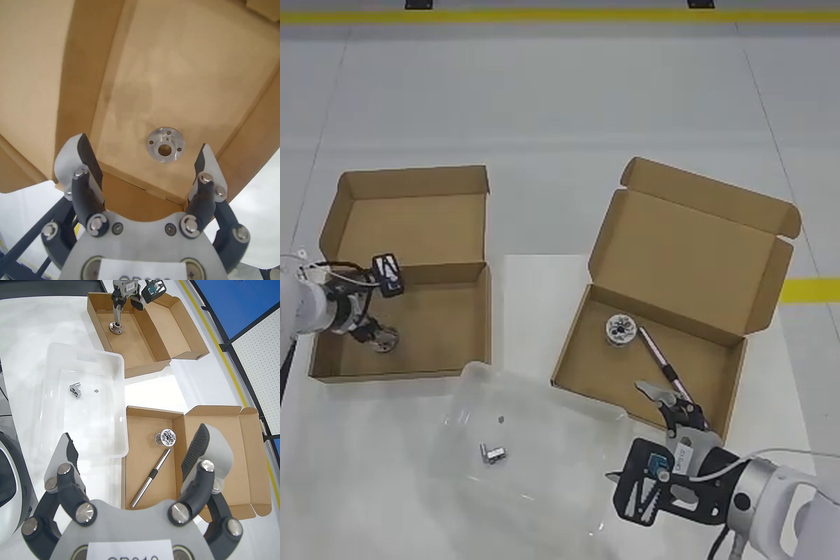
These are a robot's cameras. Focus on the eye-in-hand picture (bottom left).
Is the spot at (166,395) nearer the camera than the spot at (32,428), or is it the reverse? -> spot at (32,428)
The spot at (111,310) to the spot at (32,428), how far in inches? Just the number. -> 22.0
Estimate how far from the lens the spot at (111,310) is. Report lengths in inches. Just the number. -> 20.6
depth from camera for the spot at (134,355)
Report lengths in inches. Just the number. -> 20.1
